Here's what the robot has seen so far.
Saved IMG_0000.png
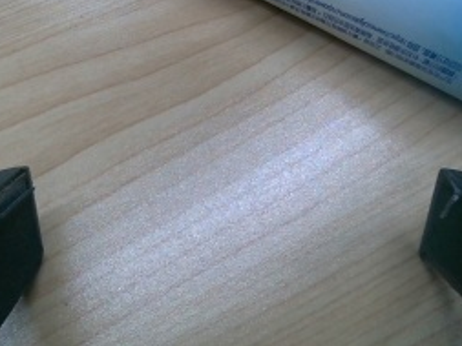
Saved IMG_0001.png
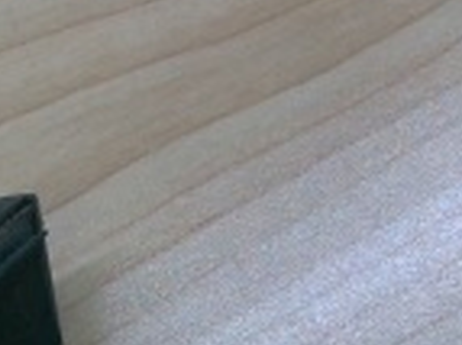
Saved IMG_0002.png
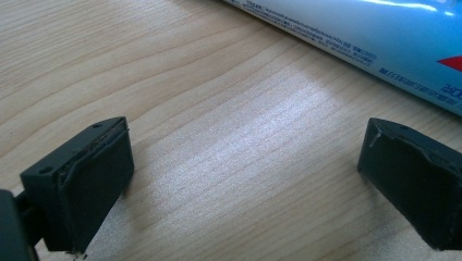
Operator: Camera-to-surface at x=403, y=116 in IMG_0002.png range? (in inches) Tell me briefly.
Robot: 4.3 inches, roughly.
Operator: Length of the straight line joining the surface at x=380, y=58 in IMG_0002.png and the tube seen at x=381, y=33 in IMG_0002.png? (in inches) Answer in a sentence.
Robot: They're about 0.4 inches apart.
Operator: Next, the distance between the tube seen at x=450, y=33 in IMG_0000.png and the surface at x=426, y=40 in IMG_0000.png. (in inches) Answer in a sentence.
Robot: They're about 0.2 inches apart.
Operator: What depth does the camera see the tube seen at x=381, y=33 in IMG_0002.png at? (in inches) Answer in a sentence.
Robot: It's about 3.8 inches away.
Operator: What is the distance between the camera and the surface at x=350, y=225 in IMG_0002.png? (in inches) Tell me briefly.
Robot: 3.6 inches or so.
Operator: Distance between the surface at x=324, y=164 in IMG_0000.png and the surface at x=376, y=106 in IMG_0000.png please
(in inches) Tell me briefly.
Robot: About 1.0 inches.
